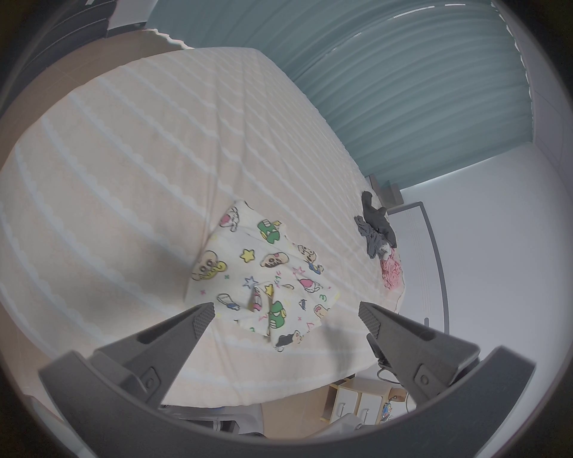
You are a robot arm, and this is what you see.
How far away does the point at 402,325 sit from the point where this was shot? 53mm.
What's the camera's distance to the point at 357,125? 1197mm.
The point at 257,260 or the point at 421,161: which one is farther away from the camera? The point at 421,161.
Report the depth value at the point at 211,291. 189mm.
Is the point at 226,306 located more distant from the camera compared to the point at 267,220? No.
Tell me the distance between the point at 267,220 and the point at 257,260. 80mm.
